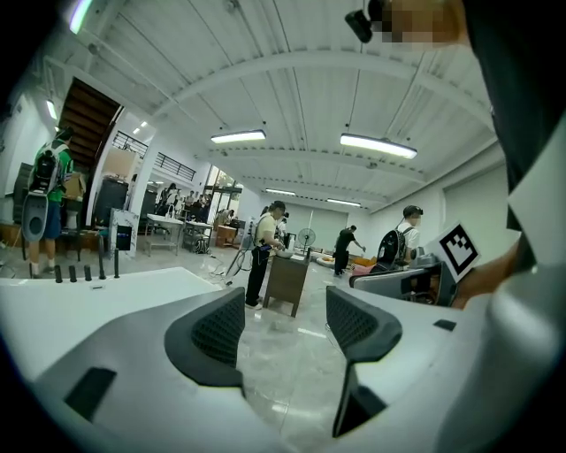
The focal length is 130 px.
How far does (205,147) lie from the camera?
3141 millimetres

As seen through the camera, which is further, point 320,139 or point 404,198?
point 404,198

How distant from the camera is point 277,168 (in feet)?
12.602

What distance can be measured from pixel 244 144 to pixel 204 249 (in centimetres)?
292.8

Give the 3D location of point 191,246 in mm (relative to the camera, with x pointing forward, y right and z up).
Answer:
(3180, -2558, -536)

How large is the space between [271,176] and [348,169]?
2597 mm

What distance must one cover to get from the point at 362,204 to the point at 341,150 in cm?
276.3

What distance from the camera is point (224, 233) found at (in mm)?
4628

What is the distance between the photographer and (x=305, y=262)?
1.759 m

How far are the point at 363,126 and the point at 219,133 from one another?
2.857 m

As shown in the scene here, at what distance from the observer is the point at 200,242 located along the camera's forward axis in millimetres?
3217

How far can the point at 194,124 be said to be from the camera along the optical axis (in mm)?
2142

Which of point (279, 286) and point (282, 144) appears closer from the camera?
point (279, 286)

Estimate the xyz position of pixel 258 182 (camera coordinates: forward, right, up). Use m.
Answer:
(4.716, -0.990, 1.615)

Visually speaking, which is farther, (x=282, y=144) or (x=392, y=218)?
(x=392, y=218)

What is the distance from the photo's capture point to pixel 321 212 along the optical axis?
4725mm

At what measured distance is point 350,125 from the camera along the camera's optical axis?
1.647 m
